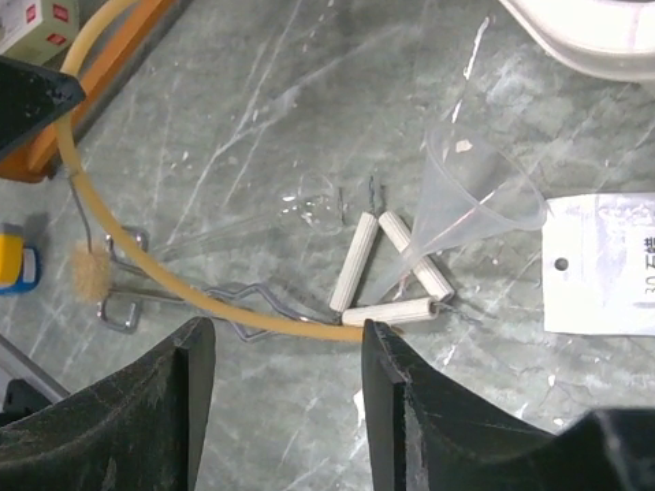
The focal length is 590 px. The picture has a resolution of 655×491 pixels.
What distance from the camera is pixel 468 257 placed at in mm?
289

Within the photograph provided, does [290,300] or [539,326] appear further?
[290,300]

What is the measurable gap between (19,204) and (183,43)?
0.245 meters

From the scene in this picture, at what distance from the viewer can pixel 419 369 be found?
106mm

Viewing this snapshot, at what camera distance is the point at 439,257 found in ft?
0.978

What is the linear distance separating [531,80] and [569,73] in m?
0.017

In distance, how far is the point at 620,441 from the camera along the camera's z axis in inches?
1.34

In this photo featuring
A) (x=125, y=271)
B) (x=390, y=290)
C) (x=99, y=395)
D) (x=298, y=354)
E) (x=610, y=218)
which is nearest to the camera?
(x=99, y=395)

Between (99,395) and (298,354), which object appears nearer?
(99,395)

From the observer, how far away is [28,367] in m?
0.512

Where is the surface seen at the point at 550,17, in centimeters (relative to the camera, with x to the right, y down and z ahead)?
(4.8, -4.9, 13.0)

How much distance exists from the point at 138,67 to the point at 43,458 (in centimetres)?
44.3

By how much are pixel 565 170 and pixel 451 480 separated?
0.239 meters

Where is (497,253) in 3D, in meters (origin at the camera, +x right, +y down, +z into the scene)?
(0.080, 0.004, 0.282)

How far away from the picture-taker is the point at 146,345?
42.2cm

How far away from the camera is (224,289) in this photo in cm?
37.9

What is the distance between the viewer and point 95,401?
0.092m

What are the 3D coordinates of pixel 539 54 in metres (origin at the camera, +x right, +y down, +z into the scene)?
(0.098, -0.089, 0.280)

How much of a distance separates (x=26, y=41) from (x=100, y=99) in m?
0.071

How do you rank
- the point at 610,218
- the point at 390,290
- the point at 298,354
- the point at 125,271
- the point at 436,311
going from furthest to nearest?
1. the point at 125,271
2. the point at 298,354
3. the point at 390,290
4. the point at 436,311
5. the point at 610,218

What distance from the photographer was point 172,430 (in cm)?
10.8

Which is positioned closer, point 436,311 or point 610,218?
point 610,218

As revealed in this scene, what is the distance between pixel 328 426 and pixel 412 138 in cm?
16.2
